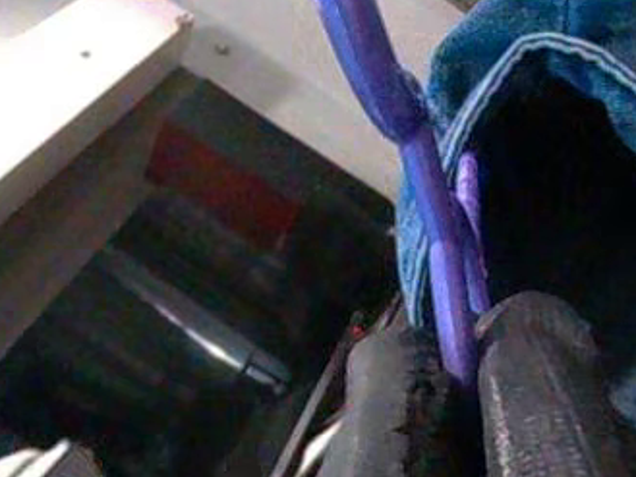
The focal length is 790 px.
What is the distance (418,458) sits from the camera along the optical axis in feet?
0.222

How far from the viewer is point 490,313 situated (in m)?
0.087

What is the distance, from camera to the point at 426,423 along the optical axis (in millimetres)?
72

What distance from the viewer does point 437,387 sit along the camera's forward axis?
3.07 inches

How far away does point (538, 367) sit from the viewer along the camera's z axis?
0.071 meters

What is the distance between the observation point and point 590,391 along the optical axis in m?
0.069

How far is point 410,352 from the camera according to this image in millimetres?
84

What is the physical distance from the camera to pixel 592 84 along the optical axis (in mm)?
138
